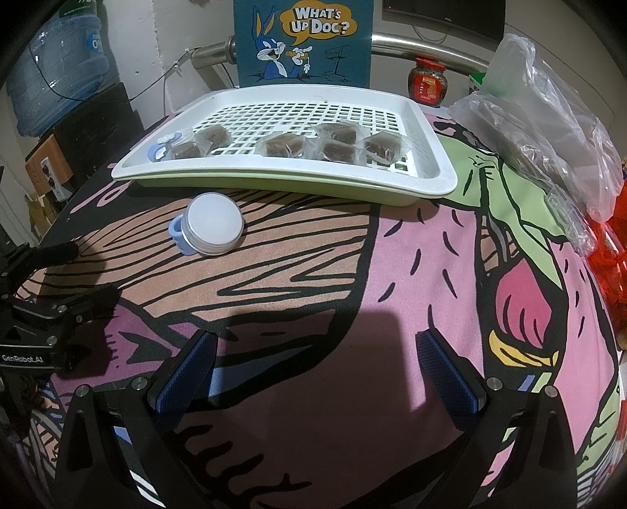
The point at <237, 223> lies at roughly 143 millimeters from the camera.
The point at <376, 198> lies at roughly 162 millimeters from the camera.
The point at <320, 371> lies at roughly 104 millimeters from the camera.
The point at <120, 219> lies at roughly 173 millimeters from the camera.
